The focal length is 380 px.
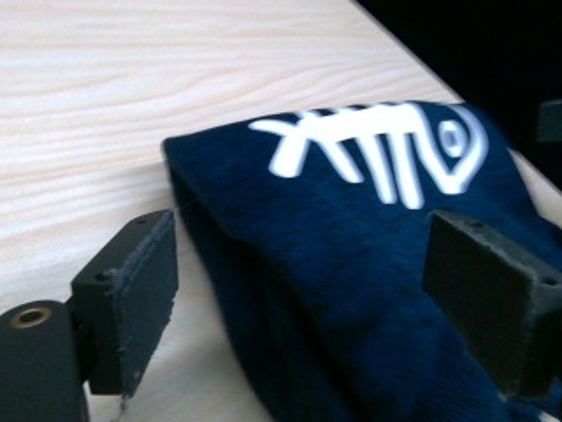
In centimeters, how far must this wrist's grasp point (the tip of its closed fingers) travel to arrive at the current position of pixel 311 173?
3.4

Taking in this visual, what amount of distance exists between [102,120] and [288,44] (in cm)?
17.7

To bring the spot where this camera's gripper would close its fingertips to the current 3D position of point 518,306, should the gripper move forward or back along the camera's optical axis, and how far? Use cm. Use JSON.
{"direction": "back", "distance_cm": 4.5}

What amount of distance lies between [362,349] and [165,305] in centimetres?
5.7

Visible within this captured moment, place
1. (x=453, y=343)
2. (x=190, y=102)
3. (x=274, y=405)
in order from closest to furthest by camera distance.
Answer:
(x=453, y=343), (x=274, y=405), (x=190, y=102)

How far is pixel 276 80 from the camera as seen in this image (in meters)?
0.269

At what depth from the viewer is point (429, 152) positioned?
188mm

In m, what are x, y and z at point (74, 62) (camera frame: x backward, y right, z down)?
(-0.203, -0.113, -0.081)

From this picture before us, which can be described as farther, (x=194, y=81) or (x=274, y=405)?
(x=194, y=81)

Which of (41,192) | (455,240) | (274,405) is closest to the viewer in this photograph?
(455,240)

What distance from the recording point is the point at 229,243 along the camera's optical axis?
0.147 meters

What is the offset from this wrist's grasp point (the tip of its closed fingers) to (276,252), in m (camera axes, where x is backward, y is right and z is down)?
(-0.002, -0.007, 0.005)

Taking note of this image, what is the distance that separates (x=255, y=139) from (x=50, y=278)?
9.0 cm

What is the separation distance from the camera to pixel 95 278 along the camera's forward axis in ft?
0.214

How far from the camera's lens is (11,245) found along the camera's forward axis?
134 mm

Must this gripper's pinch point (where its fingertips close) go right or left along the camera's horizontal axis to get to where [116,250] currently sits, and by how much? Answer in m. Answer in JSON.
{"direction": "left", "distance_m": 0.039}

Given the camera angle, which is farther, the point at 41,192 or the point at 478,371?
the point at 41,192

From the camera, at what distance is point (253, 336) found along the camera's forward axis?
138 mm

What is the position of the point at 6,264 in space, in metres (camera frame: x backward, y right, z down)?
(-0.130, -0.096, 0.019)

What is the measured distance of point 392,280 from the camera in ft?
0.400

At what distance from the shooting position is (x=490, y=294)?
0.251 ft

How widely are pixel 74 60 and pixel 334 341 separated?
0.199 metres

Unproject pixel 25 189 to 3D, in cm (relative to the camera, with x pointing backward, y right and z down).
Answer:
(-14.9, -10.3, -0.9)

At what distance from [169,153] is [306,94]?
0.505 feet

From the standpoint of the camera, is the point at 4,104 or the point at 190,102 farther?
the point at 190,102

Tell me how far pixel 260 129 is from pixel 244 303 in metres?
0.068

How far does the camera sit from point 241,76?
0.835 feet
